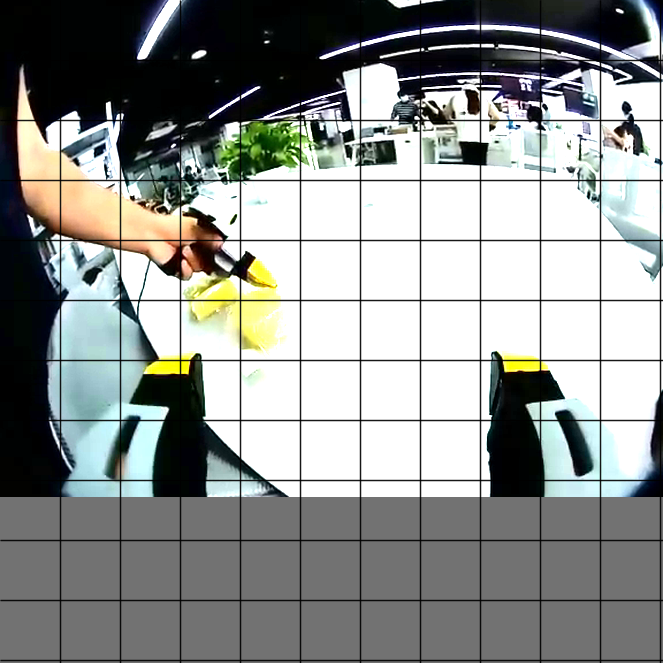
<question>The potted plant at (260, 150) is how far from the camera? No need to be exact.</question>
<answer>30 inches.</answer>
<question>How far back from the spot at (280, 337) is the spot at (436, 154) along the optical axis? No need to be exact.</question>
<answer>100 inches.</answer>
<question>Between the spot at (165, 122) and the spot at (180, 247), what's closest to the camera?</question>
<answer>The spot at (180, 247).</answer>
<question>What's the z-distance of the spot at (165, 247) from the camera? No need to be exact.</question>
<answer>11 inches.</answer>
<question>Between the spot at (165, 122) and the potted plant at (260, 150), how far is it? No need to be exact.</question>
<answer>257 inches.</answer>
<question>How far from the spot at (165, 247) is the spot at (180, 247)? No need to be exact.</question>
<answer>1 inch.</answer>
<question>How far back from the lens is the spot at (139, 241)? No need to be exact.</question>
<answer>10 inches.</answer>
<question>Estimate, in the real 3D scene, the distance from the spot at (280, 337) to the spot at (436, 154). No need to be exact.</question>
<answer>127 inches.</answer>
